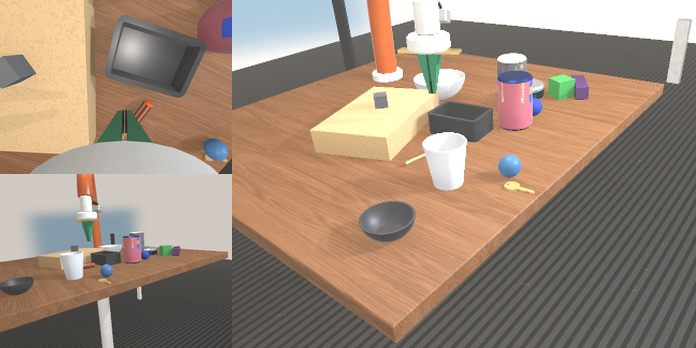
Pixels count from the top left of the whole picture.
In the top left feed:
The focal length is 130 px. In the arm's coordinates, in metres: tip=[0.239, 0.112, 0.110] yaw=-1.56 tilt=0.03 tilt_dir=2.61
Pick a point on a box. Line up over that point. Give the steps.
Box: at (59, 67)
Where the gripper would land: (125, 85)
Offset right in the picture ≈ -0.087 m
Offset up in the picture ≈ 0.041 m
Picture right, in the arm's axes = (cos(yaw), sin(yaw)) = (cos(-1.56), sin(-1.56)) = (0.011, -1.000)
Picture up, in the arm's axes = (-sin(yaw), cos(yaw)) = (1.000, 0.011)
Move = offset right · picture right + offset up · picture up = -0.087 · (0.011, -1.000) + 0.041 · (1.000, 0.011) = (0.040, 0.087) m
Target = tip + move = (0.239, 0.112) + (0.040, 0.087) = (0.279, 0.199) m
Distance to move = √(0.040² + 0.087²) = 0.096 m
Lined up to begin with (within 0.02 m)? 0.096 ≥ 0.02, so no
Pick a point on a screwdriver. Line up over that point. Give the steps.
Screwdriver: at (141, 112)
Where the gripper would land: (125, 85)
Offset right in the picture ≈ 0.030 m
Offset up in the picture ≈ -0.045 m
Picture right, in the arm's axes = (cos(yaw), sin(yaw)) = (cos(-1.56), sin(-1.56)) = (0.011, -1.000)
Picture up, in the arm's axes = (-sin(yaw), cos(yaw)) = (1.000, 0.011)
Move = offset right · picture right + offset up · picture up = 0.030 · (0.011, -1.000) + (-0.045) · (1.000, 0.011) = (-0.045, -0.030) m
Target = tip + move = (0.239, 0.112) + (-0.045, -0.030) = (0.194, 0.082) m
Distance to move = √((-0.045)² + (-0.030)²) = 0.054 m
Lined up to begin with (within 0.02 m)? 0.054 ≥ 0.02, so no
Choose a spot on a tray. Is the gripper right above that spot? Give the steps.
Tray: at (153, 57)
Where the gripper would land: (125, 85)
Offset right in the picture ≈ 0.047 m
Offset up in the picture ≈ 0.050 m
Picture right, in the arm's axes = (cos(yaw), sin(yaw)) = (cos(-1.56), sin(-1.56)) = (0.011, -1.000)
Picture up, in the arm's axes = (-sin(yaw), cos(yaw)) = (1.000, 0.011)
Move = offset right · picture right + offset up · picture up = 0.047 · (0.011, -1.000) + 0.050 · (1.000, 0.011) = (0.051, -0.046) m
Target = tip + move = (0.239, 0.112) + (0.051, -0.046) = (0.290, 0.066) m
Distance to move = √(0.051² + (-0.046)²) = 0.069 m
Lined up (within 0.02 m)? 0.069 ≥ 0.02, so no
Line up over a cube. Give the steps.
Cube: at (14, 70)
Where the gripper would land: (125, 85)
Offset right in the picture ≈ -0.124 m
Offset up in the picture ≈ 0.041 m
Picture right, in the arm's axes = (cos(yaw), sin(yaw)) = (cos(-1.56), sin(-1.56)) = (0.011, -1.000)
Picture up, in the arm's axes = (-sin(yaw), cos(yaw)) = (1.000, 0.011)
Move = offset right · picture right + offset up · picture up = -0.124 · (0.011, -1.000) + 0.041 · (1.000, 0.011) = (0.040, 0.124) m
Target = tip + move = (0.239, 0.112) + (0.040, 0.124) = (0.279, 0.236) m
Distance to move = √(0.040² + 0.124²) = 0.130 m
Lined up to begin with (within 0.02 m)? 0.130 ≥ 0.02, so no
